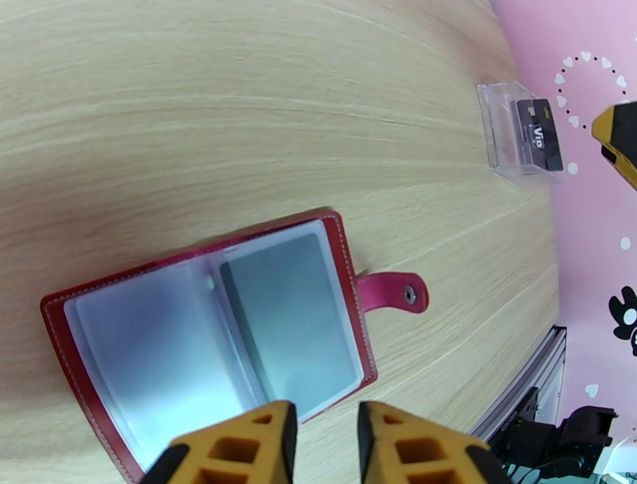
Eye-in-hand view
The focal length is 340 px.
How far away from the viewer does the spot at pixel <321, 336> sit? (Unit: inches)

6.5

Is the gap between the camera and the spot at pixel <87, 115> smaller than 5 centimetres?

no

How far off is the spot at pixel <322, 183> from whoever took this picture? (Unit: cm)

18.3

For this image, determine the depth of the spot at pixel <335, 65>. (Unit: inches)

7.6

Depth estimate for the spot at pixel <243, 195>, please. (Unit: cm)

15.6

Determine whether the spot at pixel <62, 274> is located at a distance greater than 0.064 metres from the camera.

yes

